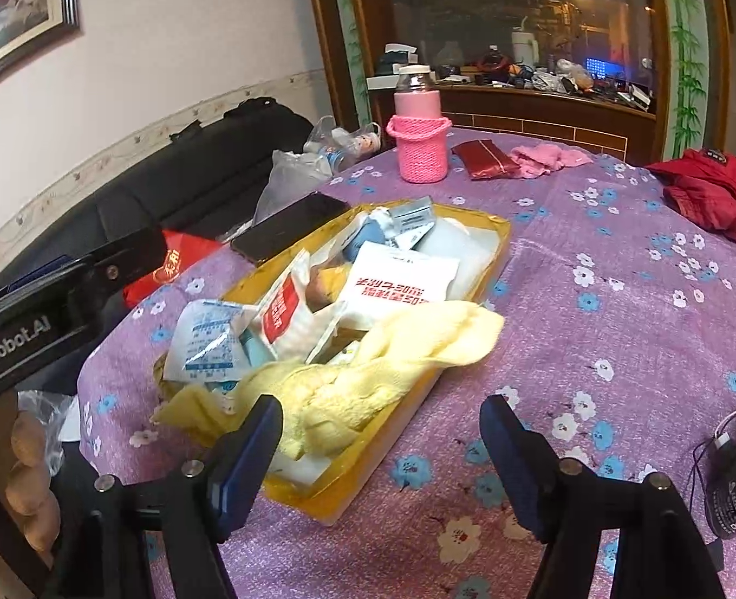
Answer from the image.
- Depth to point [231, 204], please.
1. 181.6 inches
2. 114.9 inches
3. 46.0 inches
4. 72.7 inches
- 3
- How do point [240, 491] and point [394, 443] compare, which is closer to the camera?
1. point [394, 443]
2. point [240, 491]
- 2
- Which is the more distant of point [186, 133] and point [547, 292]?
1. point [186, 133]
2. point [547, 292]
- 1
